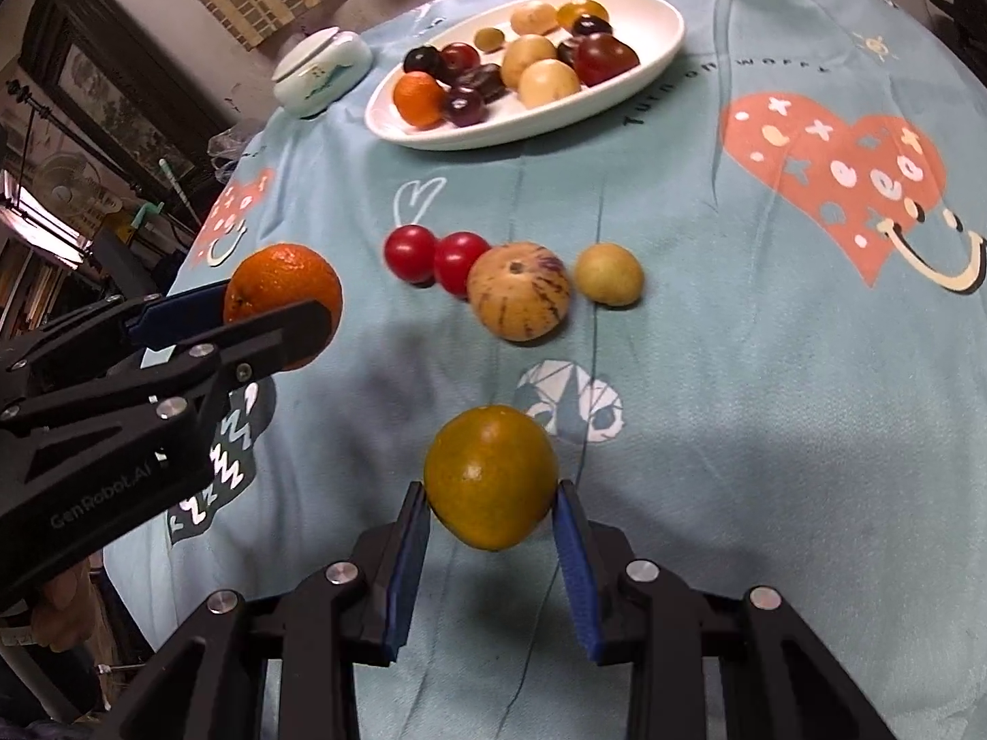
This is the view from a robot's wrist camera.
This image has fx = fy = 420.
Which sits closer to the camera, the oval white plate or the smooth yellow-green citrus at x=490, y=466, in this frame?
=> smooth yellow-green citrus
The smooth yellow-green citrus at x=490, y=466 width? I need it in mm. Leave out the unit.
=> 37
